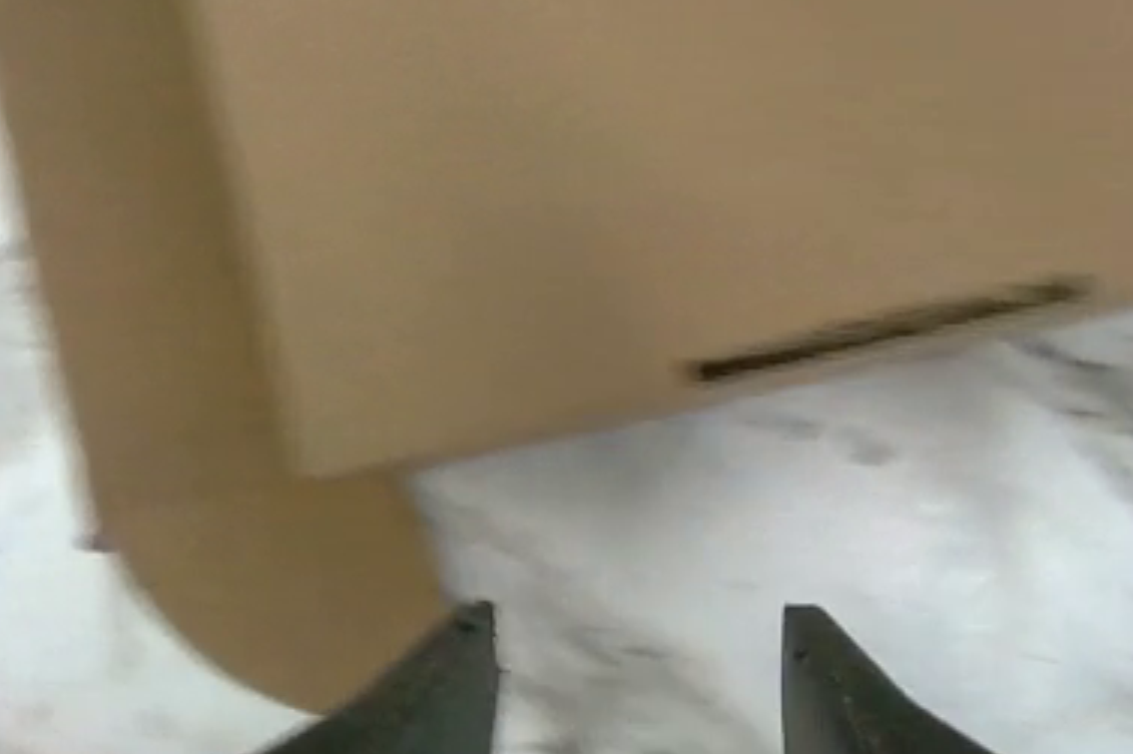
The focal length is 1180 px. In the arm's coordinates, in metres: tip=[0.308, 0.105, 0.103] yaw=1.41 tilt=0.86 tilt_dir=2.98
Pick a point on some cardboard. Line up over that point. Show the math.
Cardboard: pixel (470, 100)
Going straight down, the gripper lands at: (666, 569)
Offset right in the picture ≈ -0.025 m
Offset up in the picture ≈ 0.076 m
Picture right, in the arm's axes = (cos(yaw), sin(yaw)) = (cos(1.41), sin(1.41)) = (0.160, 0.987)
Picture up, in the arm's axes = (-sin(yaw), cos(yaw)) = (-0.987, 0.160)
Move = offset right × picture right + offset up × picture up = -0.025 × (0.160, 0.987) + 0.076 × (-0.987, 0.160) = (-0.079, -0.013) m
Target = tip + move = (0.308, 0.105) + (-0.079, -0.013) = (0.229, 0.092) m
Length of the move = √((-0.079)² + (-0.013)²) = 0.080 m
Lined up to begin with (within 0.02 m)? 0.080 ≥ 0.02, so no
